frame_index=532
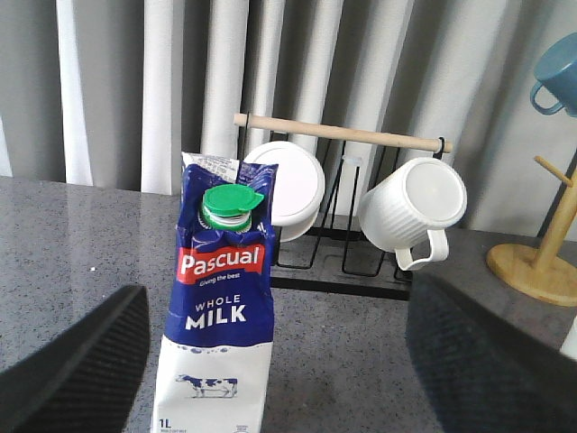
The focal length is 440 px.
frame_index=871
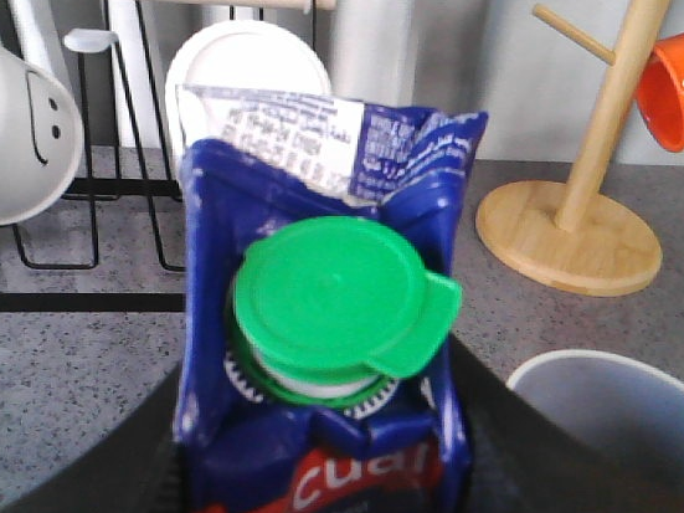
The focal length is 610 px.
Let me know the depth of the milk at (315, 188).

9.8 cm

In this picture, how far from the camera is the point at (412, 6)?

45.5 cm

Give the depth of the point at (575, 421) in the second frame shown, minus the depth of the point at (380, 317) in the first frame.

-24.3 cm

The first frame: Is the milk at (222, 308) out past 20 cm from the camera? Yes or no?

yes

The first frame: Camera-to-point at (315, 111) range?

61.6 cm

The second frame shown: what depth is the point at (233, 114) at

9.7 cm

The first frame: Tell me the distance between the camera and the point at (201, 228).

24.6 cm

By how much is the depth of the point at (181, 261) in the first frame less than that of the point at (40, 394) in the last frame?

7.8 cm

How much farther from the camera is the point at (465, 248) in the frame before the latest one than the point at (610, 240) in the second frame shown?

21.4 cm

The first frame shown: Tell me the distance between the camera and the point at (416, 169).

44.4 cm

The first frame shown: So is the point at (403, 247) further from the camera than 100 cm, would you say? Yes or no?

no

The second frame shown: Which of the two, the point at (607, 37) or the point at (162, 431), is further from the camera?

the point at (607, 37)

